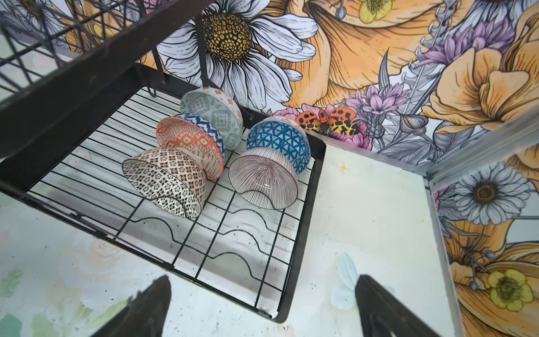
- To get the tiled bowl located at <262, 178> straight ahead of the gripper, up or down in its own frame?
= down
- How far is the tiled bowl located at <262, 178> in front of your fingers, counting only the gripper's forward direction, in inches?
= 9.7
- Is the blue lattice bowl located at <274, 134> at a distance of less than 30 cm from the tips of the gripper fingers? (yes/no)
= Yes
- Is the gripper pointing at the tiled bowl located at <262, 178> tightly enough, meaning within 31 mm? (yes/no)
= No
